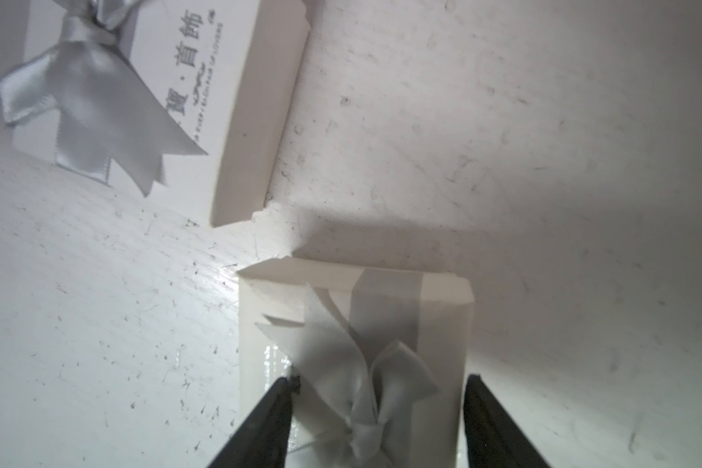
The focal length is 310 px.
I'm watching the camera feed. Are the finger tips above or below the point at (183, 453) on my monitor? In the image, the finger tips are above the point at (183, 453).
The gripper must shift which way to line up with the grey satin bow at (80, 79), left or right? For the grey satin bow at (80, 79), it's left.
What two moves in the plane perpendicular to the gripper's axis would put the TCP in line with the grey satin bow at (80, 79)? Go 8.6 cm to the left and 8.2 cm up.
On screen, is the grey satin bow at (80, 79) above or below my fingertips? The grey satin bow at (80, 79) appears above the fingertips in the 2D image.
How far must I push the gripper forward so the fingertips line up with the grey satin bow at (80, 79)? Something like 3.0 cm.
